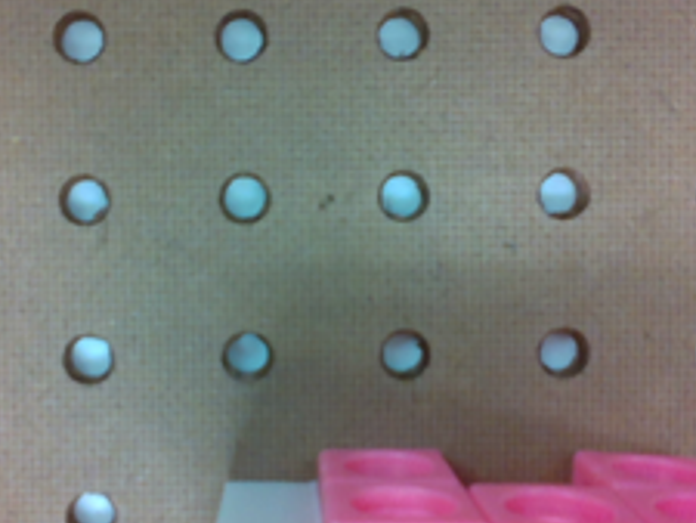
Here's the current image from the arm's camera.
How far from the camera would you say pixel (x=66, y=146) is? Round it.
15 cm
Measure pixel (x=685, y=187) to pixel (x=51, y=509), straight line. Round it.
11 cm
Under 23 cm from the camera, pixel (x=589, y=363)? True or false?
True
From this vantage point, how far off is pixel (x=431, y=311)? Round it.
15 cm
